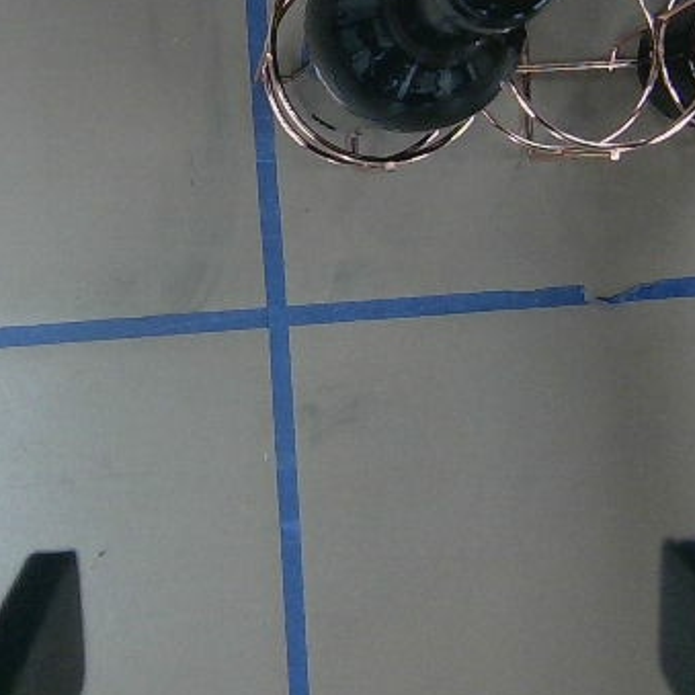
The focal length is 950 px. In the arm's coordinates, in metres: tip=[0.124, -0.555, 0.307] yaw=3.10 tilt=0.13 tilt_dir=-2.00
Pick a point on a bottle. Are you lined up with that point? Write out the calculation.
Bottle: pixel (415, 31)
Going straight down, the gripper lands at: (290, 353)
Gap right in the picture ≈ 0.028 m
Gap up in the picture ≈ 0.113 m
Picture right, in the arm's axes = (cos(yaw), sin(yaw)) = (cos(3.10), sin(3.10)) = (-0.999, 0.042)
Picture up, in the arm's axes = (-sin(yaw), cos(yaw)) = (-0.042, -0.999)
Move = gap right · picture right + gap up · picture up = 0.028 · (-0.999, 0.042) + 0.113 · (-0.042, -0.999) = (-0.033, -0.112) m
Target = tip + move = (0.124, -0.555) + (-0.033, -0.112) = (0.091, -0.667) m
Length of the move = √((-0.033)² + (-0.112)²) = 0.117 m
Lined up (within 0.02 m)? 0.117 ≥ 0.02, so no
